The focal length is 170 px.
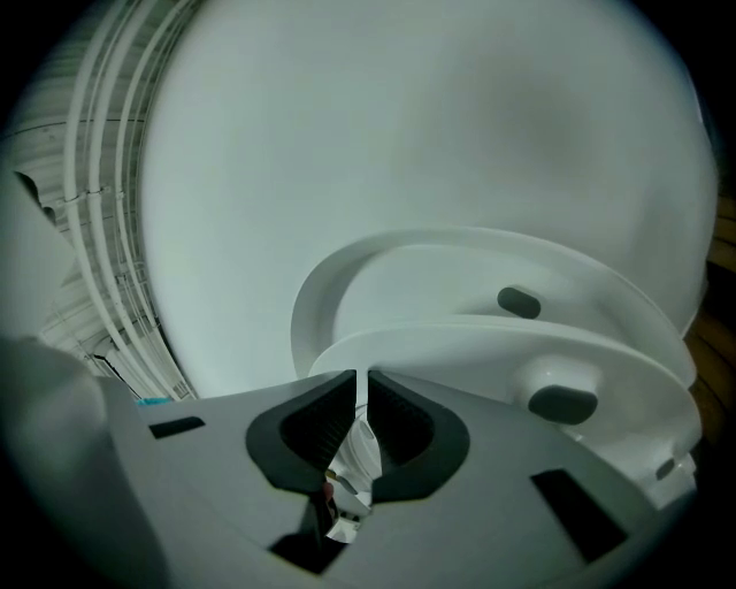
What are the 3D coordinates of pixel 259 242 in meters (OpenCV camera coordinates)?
(-0.130, -0.062, 0.195)

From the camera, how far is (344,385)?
93 millimetres

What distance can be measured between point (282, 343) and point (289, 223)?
6.30 inches

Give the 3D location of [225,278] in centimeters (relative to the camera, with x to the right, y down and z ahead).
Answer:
(-22.7, -2.1, 24.3)

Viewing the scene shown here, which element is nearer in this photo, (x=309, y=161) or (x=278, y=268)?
(x=309, y=161)

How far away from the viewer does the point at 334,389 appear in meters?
0.084

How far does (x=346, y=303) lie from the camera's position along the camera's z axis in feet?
0.575

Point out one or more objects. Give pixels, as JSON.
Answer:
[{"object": "seat", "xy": [495, 345]}]

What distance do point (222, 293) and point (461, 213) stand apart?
359 mm

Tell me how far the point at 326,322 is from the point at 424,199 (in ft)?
0.511

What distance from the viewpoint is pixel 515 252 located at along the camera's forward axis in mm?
101

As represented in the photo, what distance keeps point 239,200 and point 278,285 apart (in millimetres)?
131

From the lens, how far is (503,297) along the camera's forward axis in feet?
0.364

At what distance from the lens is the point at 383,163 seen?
4.96 inches

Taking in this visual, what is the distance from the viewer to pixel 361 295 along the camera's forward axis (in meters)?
0.167

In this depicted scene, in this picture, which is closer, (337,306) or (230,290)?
(337,306)

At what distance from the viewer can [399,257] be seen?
0.469 feet

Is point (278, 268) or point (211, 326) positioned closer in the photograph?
point (278, 268)
